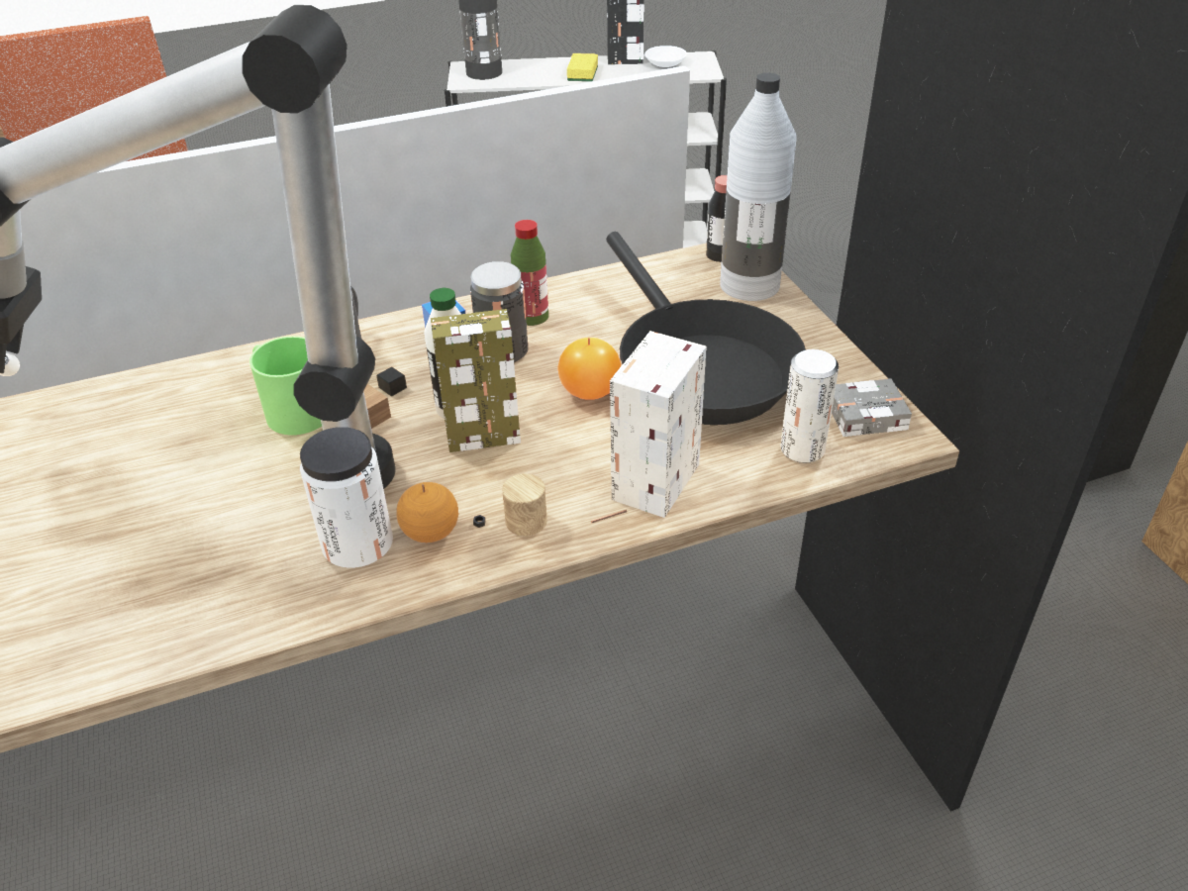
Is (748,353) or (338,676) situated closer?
(748,353)

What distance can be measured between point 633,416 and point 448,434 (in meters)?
0.262

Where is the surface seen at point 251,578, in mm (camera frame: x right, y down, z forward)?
(-369, 144, 1141)

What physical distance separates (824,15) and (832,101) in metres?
1.006

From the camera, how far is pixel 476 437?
128.2 cm

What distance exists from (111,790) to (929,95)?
6.133ft

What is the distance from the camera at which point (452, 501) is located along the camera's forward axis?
1157 mm

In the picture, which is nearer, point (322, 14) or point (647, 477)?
point (322, 14)

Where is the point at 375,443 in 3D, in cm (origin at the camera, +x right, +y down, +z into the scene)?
(-25.8, -0.3, 125.3)

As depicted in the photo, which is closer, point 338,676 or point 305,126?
point 305,126

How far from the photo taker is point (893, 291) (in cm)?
168.9

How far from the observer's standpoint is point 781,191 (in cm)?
142.4

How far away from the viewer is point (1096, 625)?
2.255m

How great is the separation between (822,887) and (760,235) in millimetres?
1133

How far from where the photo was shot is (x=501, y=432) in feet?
4.211

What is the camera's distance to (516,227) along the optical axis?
1.411 m

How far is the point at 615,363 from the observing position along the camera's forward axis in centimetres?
132.8

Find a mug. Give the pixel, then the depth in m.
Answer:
(281, 387), 1.273 m
